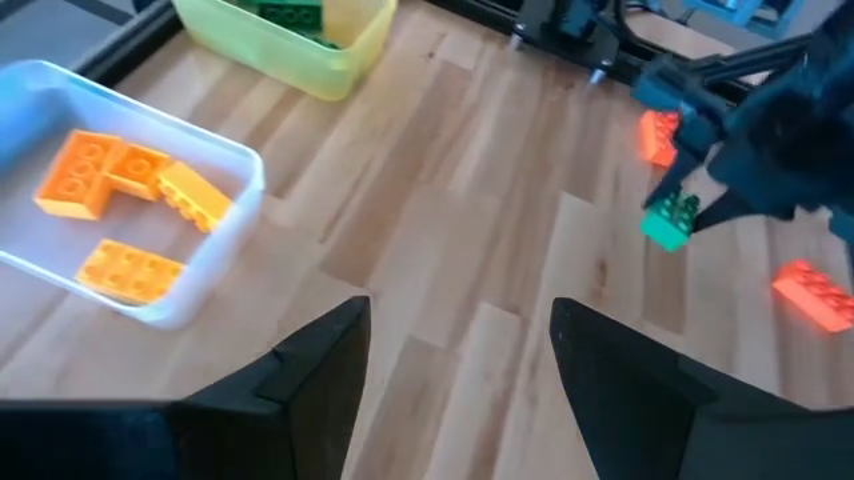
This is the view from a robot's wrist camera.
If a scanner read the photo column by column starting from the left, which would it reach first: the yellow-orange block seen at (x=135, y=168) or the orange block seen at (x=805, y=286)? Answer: the yellow-orange block
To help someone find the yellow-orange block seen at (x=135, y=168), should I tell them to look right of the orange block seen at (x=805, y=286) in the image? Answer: no
